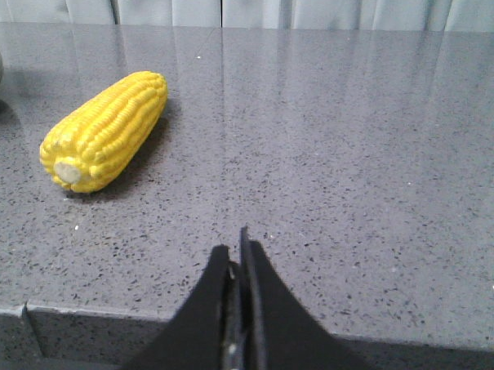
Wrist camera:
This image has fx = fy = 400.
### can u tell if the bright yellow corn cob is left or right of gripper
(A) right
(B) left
B

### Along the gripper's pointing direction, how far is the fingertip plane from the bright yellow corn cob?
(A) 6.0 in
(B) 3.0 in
A

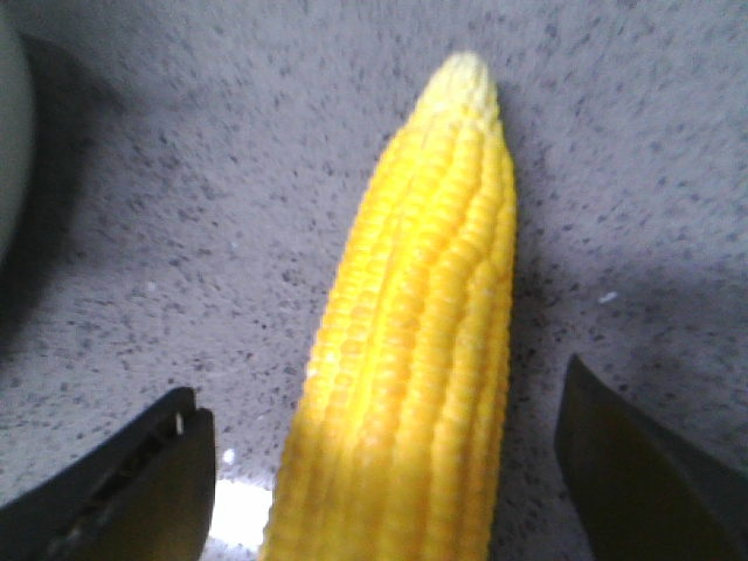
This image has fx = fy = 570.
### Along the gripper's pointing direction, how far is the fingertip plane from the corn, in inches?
0.8 in

